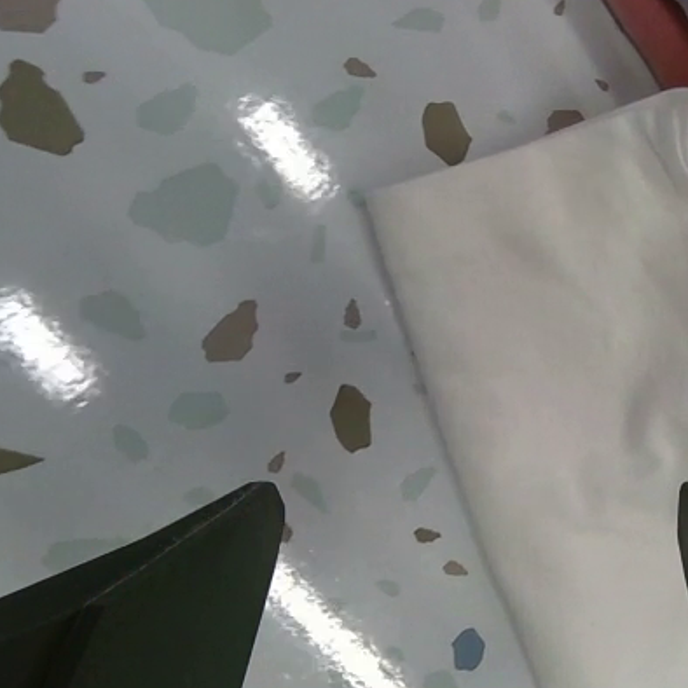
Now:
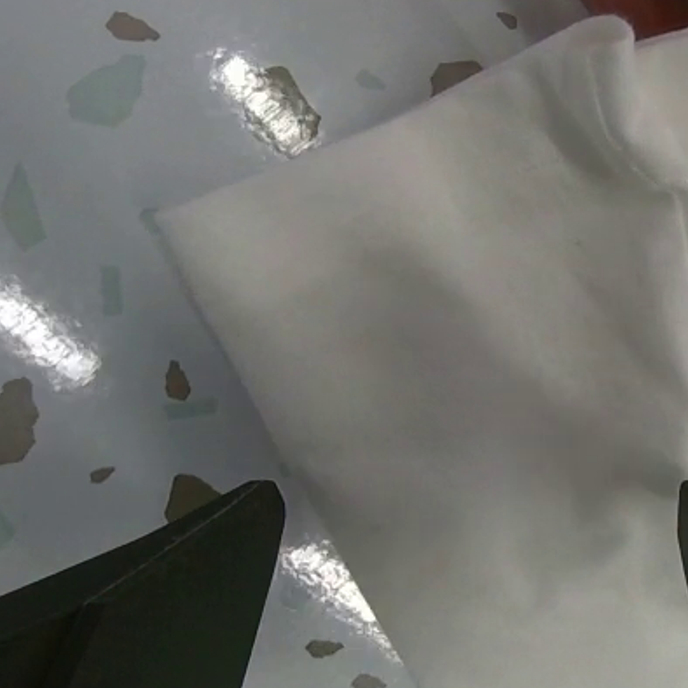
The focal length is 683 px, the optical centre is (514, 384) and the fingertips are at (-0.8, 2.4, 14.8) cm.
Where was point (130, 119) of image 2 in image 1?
[349, 128]
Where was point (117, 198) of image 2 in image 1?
[333, 180]
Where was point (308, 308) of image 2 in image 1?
[451, 271]
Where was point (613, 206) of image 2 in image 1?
[676, 214]
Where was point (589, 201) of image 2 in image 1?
[658, 209]
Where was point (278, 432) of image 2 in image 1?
[424, 359]
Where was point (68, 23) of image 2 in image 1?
[320, 62]
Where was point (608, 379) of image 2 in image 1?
[659, 338]
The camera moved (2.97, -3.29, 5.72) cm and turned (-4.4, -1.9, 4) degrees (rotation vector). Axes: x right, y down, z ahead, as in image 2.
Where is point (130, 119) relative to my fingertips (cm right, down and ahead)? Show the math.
Match in image 1: (349, 128)
Lens distortion: small
With the camera's turn undone = (349, 128) rotated by (4.4, 1.9, -4) degrees = (348, 81)
Parallax in x = 348 - 130 = 218 px
Pixels from centre = 348 - 514 = -166 px
Depth = (focal length × move right - pixels from centre × move ahead) / parallax = (683 × 2.97 - (-166) × 5.72) / 218 = (2028.51 - (-949.52)) / 218 = 2978.03 / 218 = 13.7 cm
Right of the camera = (x - centre x) × depth / focal length = (130 - 514) × 13.7 / 683 = -7.7 cm
Down from the camera = (y - centre y) × depth / focal length = (119 - 384) × 13.7 / 683 = -5.3 cm
From the fingertips = (right, down, depth) - fingertips = (-7.7, -5.3, 13.7) - (-0.8, 2.4, 14.8) = (-6.9, -7.7, -1.1) cm
Would the fingertips close on that exact spot? no
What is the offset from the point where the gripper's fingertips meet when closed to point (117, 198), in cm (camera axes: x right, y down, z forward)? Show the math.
Match in image 1: (333, 180)
Lens distortion: small
With the camera's turn undone = (333, 180) rotated by (4.4, 1.9, -4) degrees = (337, 136)
Parallax in x = 337 - 117 = 220 px
Pixels from centre = 337 - 514 = -177 px
Depth = (focal length × move right - pixels from centre × move ahead) / parallax = (683 × 2.97 - (-177) × 5.72) / 220 = (2028.51 - (-1012.44)) / 220 = 3040.95 / 220 = 13.8 cm
Right of the camera = (x - centre x) × depth / focal length = (117 - 514) × 13.8 / 683 = -8.0 cm
Down from the camera = (y - centre y) × depth / focal length = (198 - 384) × 13.8 / 683 = -3.8 cm
From the fingertips = (right, down, depth) - fingertips = (-8.0, -3.8, 13.8) - (-0.8, 2.4, 14.8) = (-7.2, -6.2, -1.0) cm
Would the fingertips close on that exact spot? no
